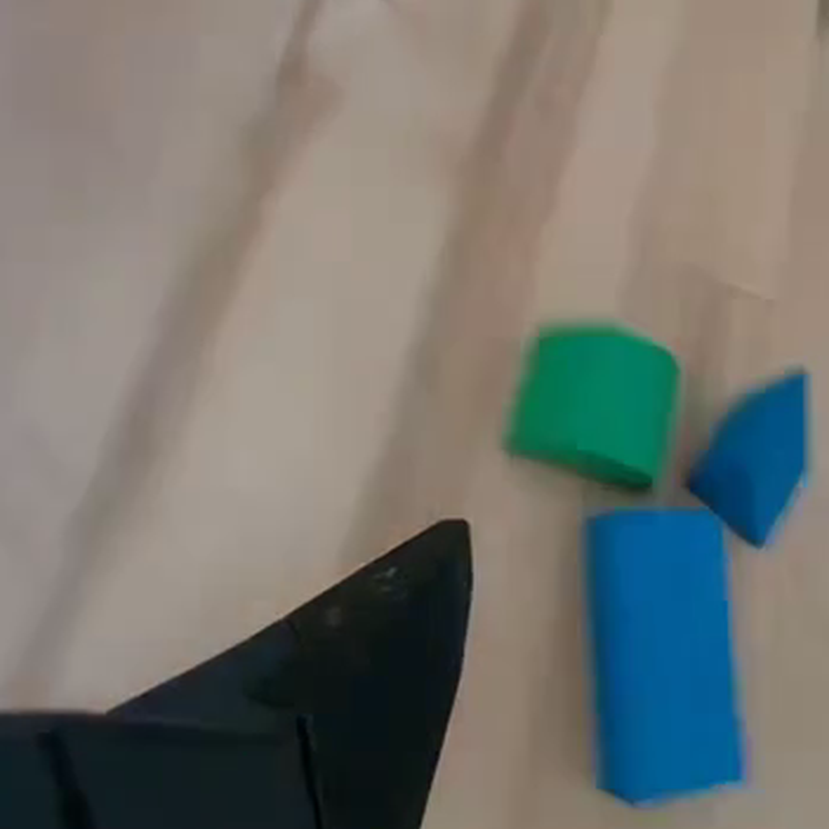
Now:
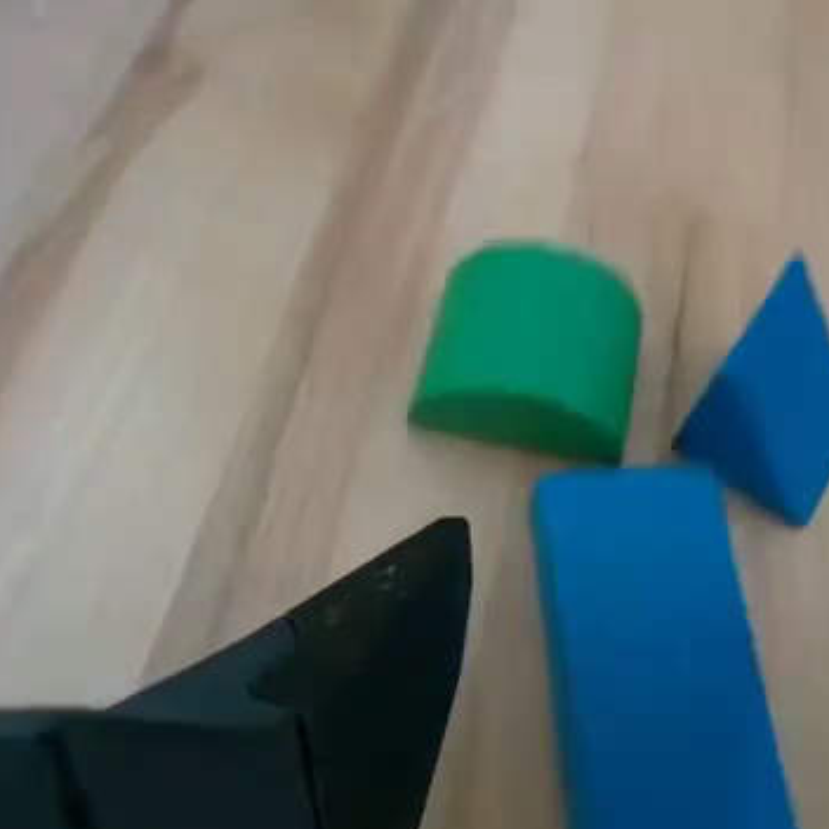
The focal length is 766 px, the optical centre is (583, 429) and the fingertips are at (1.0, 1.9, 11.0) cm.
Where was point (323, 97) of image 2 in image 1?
[433, 140]
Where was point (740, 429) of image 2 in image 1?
[736, 483]
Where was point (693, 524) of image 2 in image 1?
[699, 552]
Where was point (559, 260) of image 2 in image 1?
[627, 343]
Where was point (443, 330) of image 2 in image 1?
[535, 387]
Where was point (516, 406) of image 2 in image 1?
[585, 456]
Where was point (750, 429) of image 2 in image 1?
[742, 483]
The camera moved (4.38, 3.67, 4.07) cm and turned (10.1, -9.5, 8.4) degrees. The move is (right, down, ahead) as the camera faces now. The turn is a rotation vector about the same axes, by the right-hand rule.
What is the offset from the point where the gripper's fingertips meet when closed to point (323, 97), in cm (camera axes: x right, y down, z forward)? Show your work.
Same point in image 1: (433, 140)
Lens distortion: small
With the camera's turn undone = (433, 140) rotated by (-10.1, 9.5, -8.4) degrees = (537, 304)
Parallax in x = 537 - 323 = 214 px
Pixels from centre = 537 - 583 = -46 px
Depth = (focal length × move right - pixels from centre × move ahead) / parallax = (766 × 4.38 - (-46) × 4.07) / 214 = (3355.08 - (-187.22)) / 214 = 3542.3 / 214 = 16.6 cm
Right of the camera = (x - centre x) × depth / focal length = (323 - 583) × 16.6 / 766 = -5.6 cm
Down from the camera = (y - centre y) × depth / focal length = (97 - 429) × 16.6 / 766 = -7.2 cm
From the fingertips = (right, down, depth) - fingertips = (-5.6, -7.2, 16.6) - (1.0, 1.9, 11.0) = (-6.6, -9.1, 5.6) cm
Is that point where the fingertips would close? no
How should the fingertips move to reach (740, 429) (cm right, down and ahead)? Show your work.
Same point in image 1: (736, 483)
Lens distortion: small
With the camera's turn undone = (736, 483) rotated by (-10.1, 9.5, -8.4) degrees = (897, 593)
Parallax in y = 593 - 429 = 164 px
Pixels from centre = 593 - 429 = 164 px
Depth = (focal length × move down - pixels from centre × move ahead) / parallax = (766 × 3.67 - 164 × 4.07) / 164 = (2811.22 - 667.48) / 164 = 2143.74 / 164 = 13.1 cm
Right of the camera = (x - centre x) × depth / focal length = (740 - 583) × 13.1 / 766 = 2.7 cm
Down from the camera = (y - centre y) × depth / focal length = (429 - 429) × 13.1 / 766 = 0.0 cm
From the fingertips = (right, down, depth) - fingertips = (2.7, 0.0, 13.1) - (1.0, 1.9, 11.0) = (1.7, -1.9, 2.1) cm
Is that point where the fingertips would close? no
